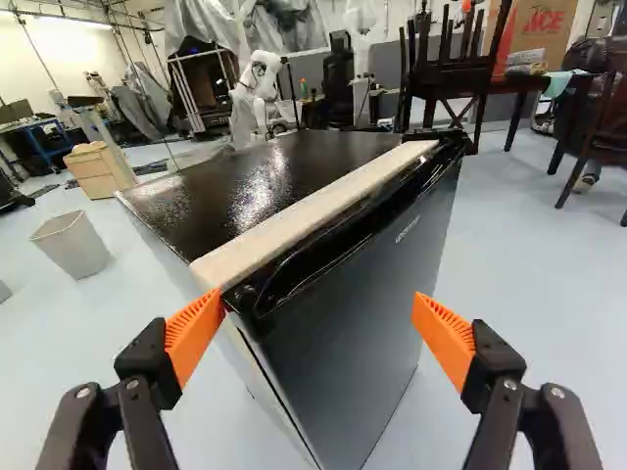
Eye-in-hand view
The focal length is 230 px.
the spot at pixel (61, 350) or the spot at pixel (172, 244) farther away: The spot at pixel (61, 350).
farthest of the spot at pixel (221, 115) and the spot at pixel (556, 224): The spot at pixel (221, 115).
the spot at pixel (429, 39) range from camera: 2747 mm.
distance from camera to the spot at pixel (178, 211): 294 mm.
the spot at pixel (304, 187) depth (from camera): 307 mm.
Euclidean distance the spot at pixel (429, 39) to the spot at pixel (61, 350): 4262 mm.
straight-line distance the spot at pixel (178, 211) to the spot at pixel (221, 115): 5878 mm.
